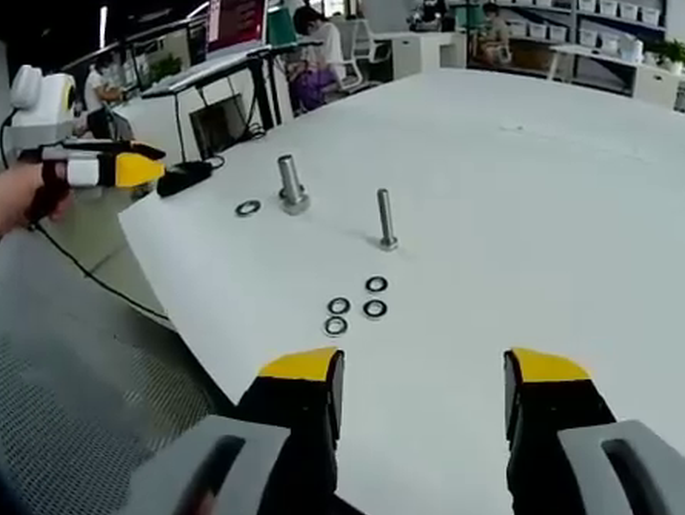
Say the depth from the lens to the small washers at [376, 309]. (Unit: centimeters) around 25.8 cm
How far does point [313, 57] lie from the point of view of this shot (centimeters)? around 228.0 cm
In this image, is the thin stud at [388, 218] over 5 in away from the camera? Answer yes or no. yes
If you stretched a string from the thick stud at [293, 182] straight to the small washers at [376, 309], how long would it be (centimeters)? around 18.9 cm
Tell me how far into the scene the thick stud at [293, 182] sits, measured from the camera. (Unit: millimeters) around 370 mm
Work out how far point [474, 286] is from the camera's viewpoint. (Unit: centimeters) around 25.4 cm
